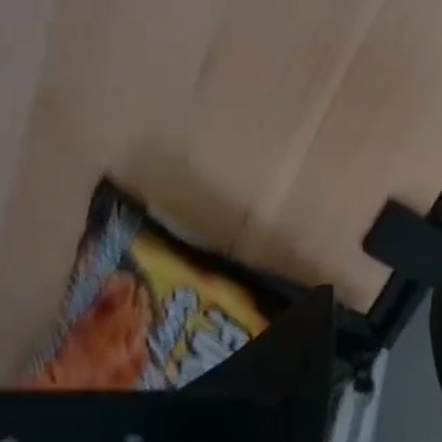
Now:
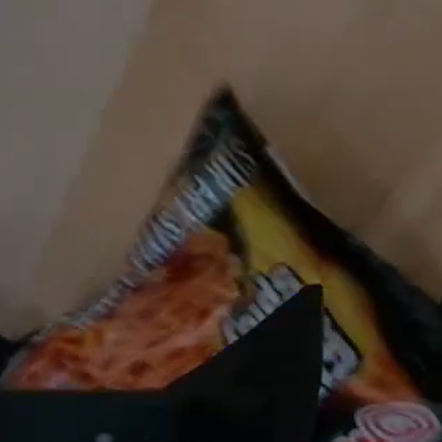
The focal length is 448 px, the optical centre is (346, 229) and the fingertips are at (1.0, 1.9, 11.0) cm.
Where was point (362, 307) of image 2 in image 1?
[247, 301]
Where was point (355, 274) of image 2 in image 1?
[234, 279]
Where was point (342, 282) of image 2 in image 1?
[225, 287]
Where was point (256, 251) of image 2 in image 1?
[157, 281]
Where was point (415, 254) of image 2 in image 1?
[278, 251]
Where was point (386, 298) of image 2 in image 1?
[262, 289]
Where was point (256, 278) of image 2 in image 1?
[164, 302]
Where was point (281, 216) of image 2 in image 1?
[169, 250]
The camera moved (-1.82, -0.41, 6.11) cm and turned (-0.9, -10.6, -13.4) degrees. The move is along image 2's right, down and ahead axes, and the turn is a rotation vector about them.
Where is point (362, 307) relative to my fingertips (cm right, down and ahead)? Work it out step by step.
In image 1: (247, 301)
Lens distortion: small
Without the rotation = (247, 301) rotated by (0.9, 10.6, 13.4) degrees = (318, 277)
Shift in x = 318 - 362 = -44 px
Pixels from centre = 318 - 346 = -28 px
Depth = (focal length · move right - pixels from centre · move ahead) / shift = (448 · (-1.82) - (-28) · 6.11) / (-44) = (-815.36 - (-171.08)) / (-44) = -644.28 / (-44) = 14.6 cm
Right of the camera = (x - centre x) · depth / focal length = (362 - 346) · 14.6 / 448 = 0.5 cm
Down from the camera = (y - centre y) · depth / focal length = (307 - 229) · 14.6 / 448 = 2.5 cm
From the fingertips = (right, down, depth) - fingertips = (0.5, 2.5, 14.6) - (1.0, 1.9, 11.0) = (-0.5, 0.6, 3.6) cm
Would the fingertips close on that exact spot? no
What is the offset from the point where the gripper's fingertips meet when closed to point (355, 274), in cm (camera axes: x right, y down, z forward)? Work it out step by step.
In image 1: (234, 279)
Lens distortion: small
Without the rotation = (234, 279) rotated by (0.9, 10.6, 13.4) degrees = (311, 254)
Shift in x = 311 - 355 = -44 px
Pixels from centre = 311 - 346 = -35 px
Depth = (focal length · move right - pixels from centre · move ahead) / shift = (448 · (-1.82) - (-35) · 6.11) / (-44) = (-815.36 - (-213.85)) / (-44) = -601.51 / (-44) = 13.7 cm
Right of the camera = (x - centre x) · depth / focal length = (355 - 346) · 13.7 / 448 = 0.3 cm
Down from the camera = (y - centre y) · depth / focal length = (274 - 229) · 13.7 / 448 = 1.4 cm
From the fingertips = (right, down, depth) - fingertips = (0.3, 1.4, 13.7) - (1.0, 1.9, 11.0) = (-0.7, -0.5, 2.7) cm
Would the fingertips close on that exact spot? no
